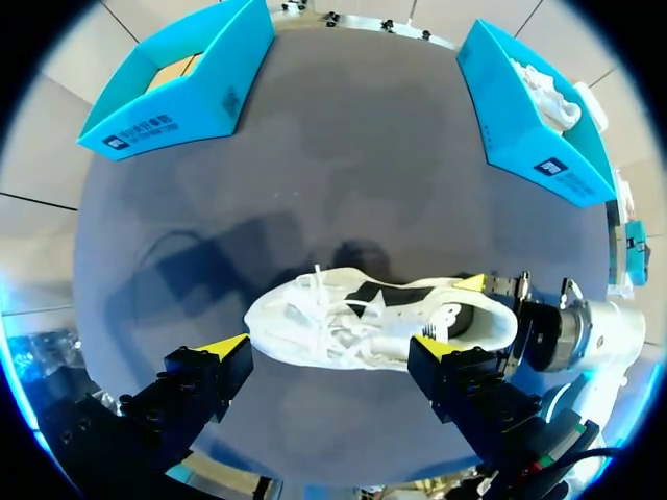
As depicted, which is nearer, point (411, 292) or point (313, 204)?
point (411, 292)

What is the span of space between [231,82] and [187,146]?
134mm

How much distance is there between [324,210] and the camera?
0.275 metres

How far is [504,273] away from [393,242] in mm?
197

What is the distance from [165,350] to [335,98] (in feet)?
1.652

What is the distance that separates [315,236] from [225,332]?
185mm

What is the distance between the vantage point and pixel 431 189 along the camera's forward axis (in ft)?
0.892

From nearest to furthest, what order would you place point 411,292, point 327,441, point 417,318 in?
point 417,318 → point 411,292 → point 327,441

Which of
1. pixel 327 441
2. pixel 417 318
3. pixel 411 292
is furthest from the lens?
pixel 327 441

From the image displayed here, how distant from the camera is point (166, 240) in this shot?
279 mm

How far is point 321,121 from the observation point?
27.8 cm

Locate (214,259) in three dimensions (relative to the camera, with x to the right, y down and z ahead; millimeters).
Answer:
(-163, 6, 277)

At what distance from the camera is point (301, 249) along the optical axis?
10.79 inches

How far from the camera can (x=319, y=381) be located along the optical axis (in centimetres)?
26.8

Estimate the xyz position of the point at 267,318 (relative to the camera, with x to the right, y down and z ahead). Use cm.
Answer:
(-6.6, 6.5, 21.3)

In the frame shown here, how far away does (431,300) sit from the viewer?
18.1cm

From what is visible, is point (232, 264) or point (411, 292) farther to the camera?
point (232, 264)

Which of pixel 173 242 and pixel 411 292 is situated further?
pixel 173 242

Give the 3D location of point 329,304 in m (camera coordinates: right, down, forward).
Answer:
(-0.002, 0.045, 0.198)

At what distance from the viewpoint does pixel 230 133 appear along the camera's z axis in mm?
277

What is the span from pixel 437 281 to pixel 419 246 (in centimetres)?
5.2

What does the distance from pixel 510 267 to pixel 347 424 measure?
1.158ft

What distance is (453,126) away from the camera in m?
0.274
